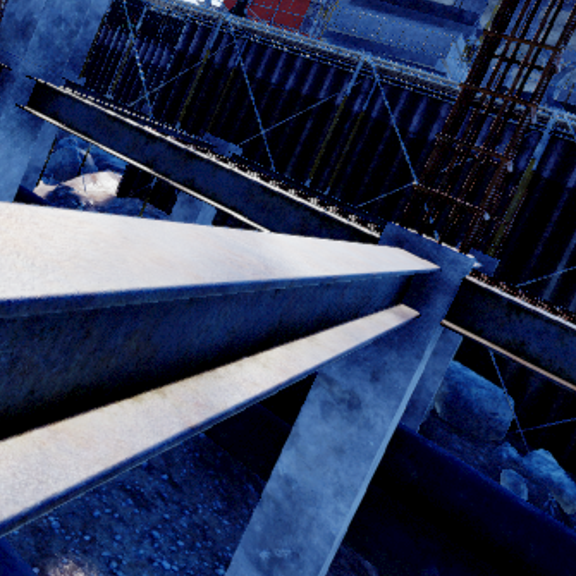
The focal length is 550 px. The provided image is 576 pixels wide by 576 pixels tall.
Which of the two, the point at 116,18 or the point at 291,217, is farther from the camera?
the point at 116,18

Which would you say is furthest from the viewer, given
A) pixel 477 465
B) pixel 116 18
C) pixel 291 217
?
pixel 116 18

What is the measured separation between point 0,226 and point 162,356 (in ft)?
1.96

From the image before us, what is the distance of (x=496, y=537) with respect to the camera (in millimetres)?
6345

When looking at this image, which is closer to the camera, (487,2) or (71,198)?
(71,198)

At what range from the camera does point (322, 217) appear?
4632 millimetres

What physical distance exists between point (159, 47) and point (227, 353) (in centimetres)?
2708

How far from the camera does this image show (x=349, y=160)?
13.9 meters

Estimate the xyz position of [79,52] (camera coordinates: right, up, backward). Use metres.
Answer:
(-4.97, 5.59, -11.87)

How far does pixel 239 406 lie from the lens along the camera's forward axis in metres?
1.47

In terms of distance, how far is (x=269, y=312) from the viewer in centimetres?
180

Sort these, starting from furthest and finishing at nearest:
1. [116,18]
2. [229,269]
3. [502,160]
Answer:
[116,18]
[502,160]
[229,269]

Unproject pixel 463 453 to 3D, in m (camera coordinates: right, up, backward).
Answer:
(2.89, -2.67, -10.52)

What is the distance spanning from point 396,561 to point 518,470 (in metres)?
5.22

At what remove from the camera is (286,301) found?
1.90m

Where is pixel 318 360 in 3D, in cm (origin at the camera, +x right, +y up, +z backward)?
(10, -24, -211)

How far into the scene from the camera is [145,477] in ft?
22.6

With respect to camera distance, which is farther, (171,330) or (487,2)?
(487,2)

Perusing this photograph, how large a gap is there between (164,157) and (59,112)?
5.17 feet

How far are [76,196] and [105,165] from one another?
5437 millimetres

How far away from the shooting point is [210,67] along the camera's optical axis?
1531cm

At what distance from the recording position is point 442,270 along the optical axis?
406cm

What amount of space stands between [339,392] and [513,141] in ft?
7.15
